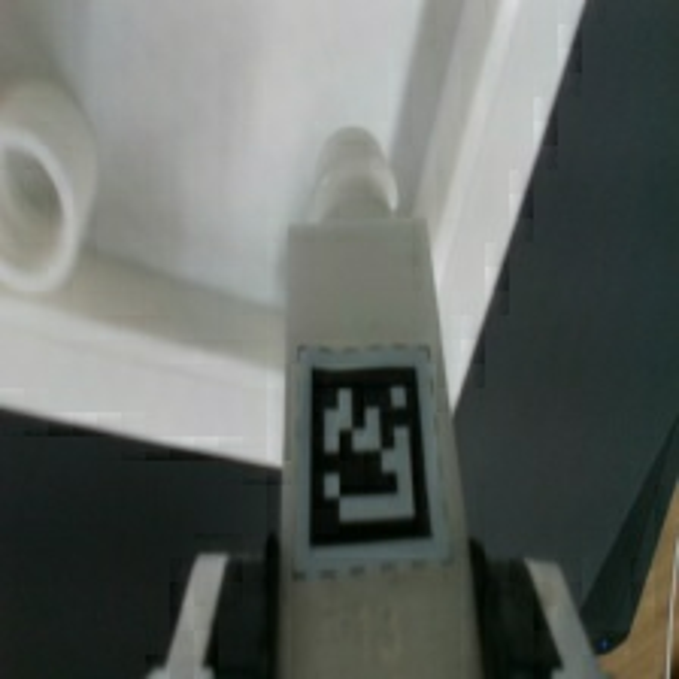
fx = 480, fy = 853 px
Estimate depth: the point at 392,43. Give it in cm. Close to 17.3cm.
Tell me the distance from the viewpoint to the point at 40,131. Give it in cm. 14.6cm from the camera.
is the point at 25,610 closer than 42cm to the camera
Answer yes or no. yes
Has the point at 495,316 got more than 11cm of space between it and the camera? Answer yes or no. yes
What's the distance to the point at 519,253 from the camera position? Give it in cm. I'd say 21.4cm.
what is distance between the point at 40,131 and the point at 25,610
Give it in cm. Best guess: 16.2cm.
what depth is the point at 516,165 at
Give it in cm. About 16.7cm from the camera.
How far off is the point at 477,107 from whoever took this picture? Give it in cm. It's 15.8cm away.
